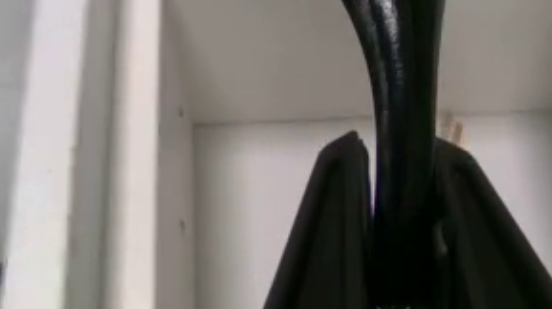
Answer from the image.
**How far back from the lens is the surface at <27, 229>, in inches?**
7.5 in

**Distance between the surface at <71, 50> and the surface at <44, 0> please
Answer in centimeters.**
2.2 cm

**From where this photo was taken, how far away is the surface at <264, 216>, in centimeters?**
37.0 cm

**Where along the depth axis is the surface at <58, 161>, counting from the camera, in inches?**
7.9 in

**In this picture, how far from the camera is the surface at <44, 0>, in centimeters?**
22.7 cm

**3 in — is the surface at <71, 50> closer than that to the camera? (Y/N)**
N

